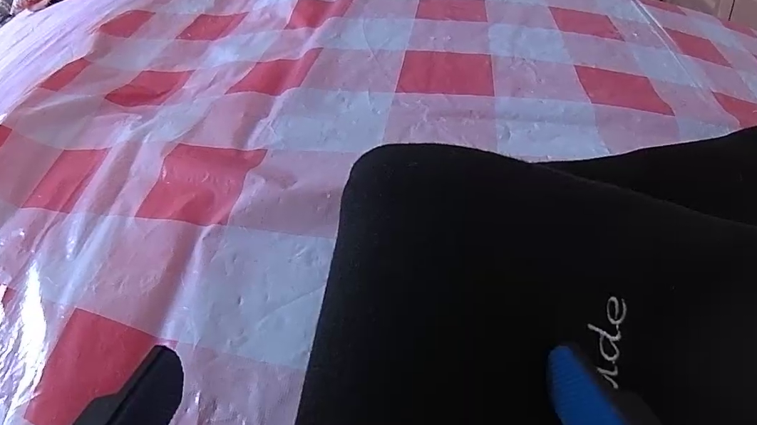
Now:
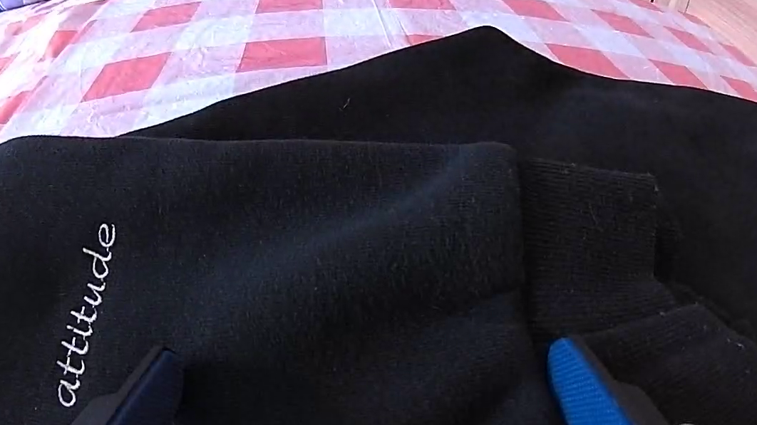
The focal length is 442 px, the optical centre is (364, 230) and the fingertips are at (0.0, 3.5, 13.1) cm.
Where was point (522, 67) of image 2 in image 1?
out of view
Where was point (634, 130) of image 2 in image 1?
out of view
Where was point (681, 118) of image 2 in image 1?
out of view
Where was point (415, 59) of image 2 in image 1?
out of view
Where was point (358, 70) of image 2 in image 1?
[733, 141]
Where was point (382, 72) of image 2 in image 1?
[749, 148]
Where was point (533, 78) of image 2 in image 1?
out of view
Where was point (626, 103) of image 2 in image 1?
out of view
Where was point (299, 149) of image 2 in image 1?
out of view
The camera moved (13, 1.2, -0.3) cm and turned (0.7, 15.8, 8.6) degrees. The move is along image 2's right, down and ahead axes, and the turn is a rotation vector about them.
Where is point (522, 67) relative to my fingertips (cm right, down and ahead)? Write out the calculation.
Match in image 1: out of view, so can't triangulate
Estimated depth ~ 21.7 cm
Right of the camera ~ 8.6 cm
Down from the camera ~ -8.9 cm
From the fingertips = (right, down, depth) - fingertips = (8.6, -8.9, 21.7) - (0.0, 3.5, 13.1) = (8.6, -12.4, 8.6) cm
Between the fingers? no
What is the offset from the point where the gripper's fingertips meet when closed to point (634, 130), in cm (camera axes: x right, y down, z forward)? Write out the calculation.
Match in image 1: out of view, so can't triangulate
Estimated depth ~ 19.4 cm
Right of the camera ~ 14.0 cm
Down from the camera ~ -5.2 cm
From the fingertips = (right, down, depth) - fingertips = (14.0, -5.2, 19.4) - (0.0, 3.5, 13.1) = (14.0, -8.7, 6.3) cm
Between the fingers? no
